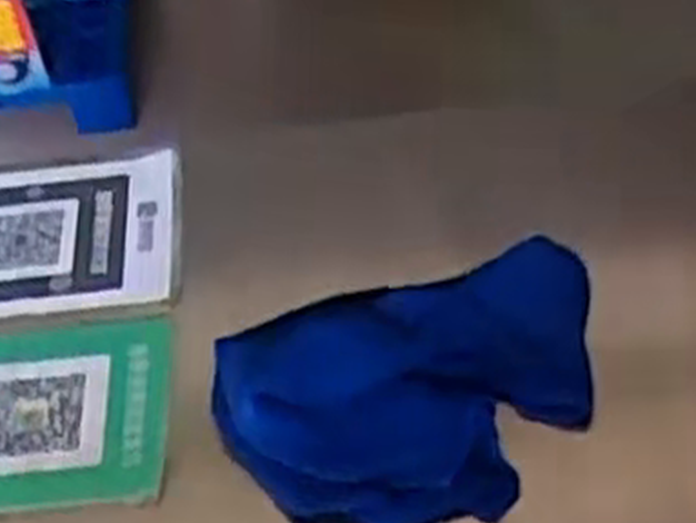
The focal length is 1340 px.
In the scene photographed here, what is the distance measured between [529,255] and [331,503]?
151 mm

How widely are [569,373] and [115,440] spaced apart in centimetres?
20.3

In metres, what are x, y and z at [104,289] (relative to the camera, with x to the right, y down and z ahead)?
(-0.118, 0.014, 0.662)

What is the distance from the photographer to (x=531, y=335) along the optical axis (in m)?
0.600

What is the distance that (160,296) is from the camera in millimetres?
651

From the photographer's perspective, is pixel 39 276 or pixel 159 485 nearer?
pixel 159 485

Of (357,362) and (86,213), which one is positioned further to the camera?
(86,213)

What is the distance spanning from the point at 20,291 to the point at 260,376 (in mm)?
156

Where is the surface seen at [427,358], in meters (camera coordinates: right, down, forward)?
(0.035, 0.042, 0.581)

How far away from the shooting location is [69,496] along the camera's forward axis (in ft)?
1.905

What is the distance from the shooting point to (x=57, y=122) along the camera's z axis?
2189 millimetres

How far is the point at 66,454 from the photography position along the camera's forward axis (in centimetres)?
58.9

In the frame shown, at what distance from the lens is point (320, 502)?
22.08 inches

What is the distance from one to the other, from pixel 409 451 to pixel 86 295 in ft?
0.636

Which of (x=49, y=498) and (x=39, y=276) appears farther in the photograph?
(x=39, y=276)

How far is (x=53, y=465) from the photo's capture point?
0.587 metres

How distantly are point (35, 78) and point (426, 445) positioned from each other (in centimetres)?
164.6

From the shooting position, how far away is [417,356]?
580 mm

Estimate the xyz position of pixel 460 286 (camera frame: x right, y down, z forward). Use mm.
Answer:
(52, 11, 616)

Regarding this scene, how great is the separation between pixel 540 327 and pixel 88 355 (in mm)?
213

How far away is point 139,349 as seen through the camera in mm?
633
